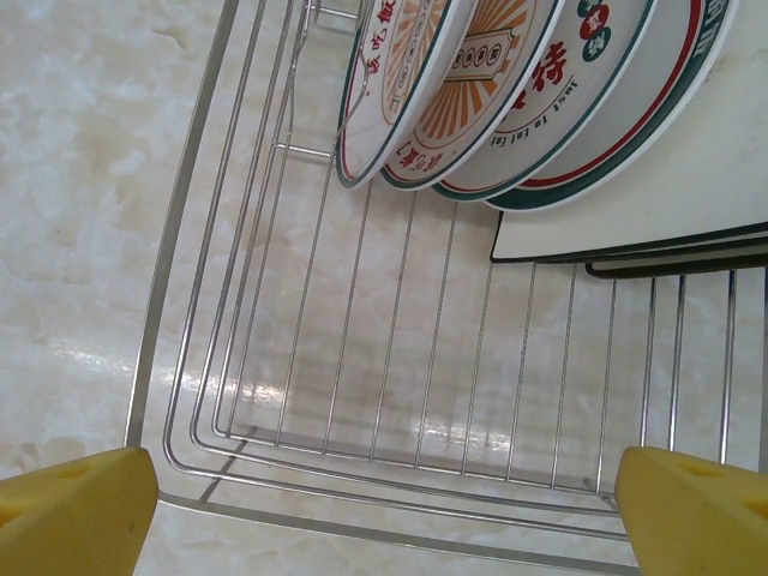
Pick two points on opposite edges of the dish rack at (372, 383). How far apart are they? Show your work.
True size ≈ 42.9 cm
Edge pixels: (164, 231), (733, 350)
Apparent size = √((733 - 164)² + (350 - 231)²) = 581 px
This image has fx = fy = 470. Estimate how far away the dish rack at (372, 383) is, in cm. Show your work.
Distance from the camera = focal length · true size / apparent size = 470 · 42.9 / 581 = 34.7 cm
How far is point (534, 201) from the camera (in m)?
0.266
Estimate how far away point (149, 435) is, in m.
0.311
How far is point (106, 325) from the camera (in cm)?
31.8
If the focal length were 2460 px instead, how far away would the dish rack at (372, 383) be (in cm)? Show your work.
Distance from the camera = focal length · true size / apparent size = 2460 · 42.9 / 581 = 181.6 cm
